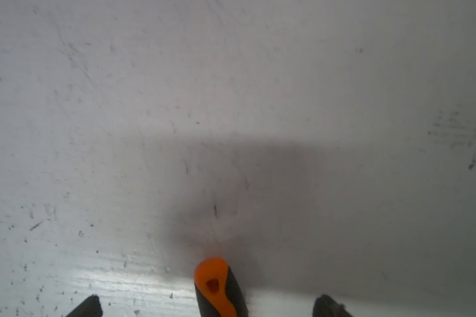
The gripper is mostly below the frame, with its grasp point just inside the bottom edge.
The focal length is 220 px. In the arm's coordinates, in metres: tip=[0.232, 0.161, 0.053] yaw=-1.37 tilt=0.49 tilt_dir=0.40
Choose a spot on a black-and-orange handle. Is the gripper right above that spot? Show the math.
Black-and-orange handle: at (222, 306)
Going straight down, the gripper lands at: (210, 287)
Error right in the image ≈ 0.006 m
Error up in the image ≈ -0.009 m
Image right, in the arm's axes = (cos(yaw), sin(yaw)) = (cos(-1.37), sin(-1.37)) = (0.199, -0.980)
Image up, in the arm's axes = (-sin(yaw), cos(yaw)) = (0.980, 0.199)
Move = error right × image right + error up × image up = 0.006 × (0.199, -0.980) + (-0.009) × (0.980, 0.199) = (-0.008, -0.008) m
New position = tip + move = (0.232, 0.161) + (-0.008, -0.008) = (0.224, 0.153) m
Length of the move = √((-0.008)² + (-0.008)²) = 0.011 m
Lined up (within 0.02 m)? 0.011 < 0.02, so yes
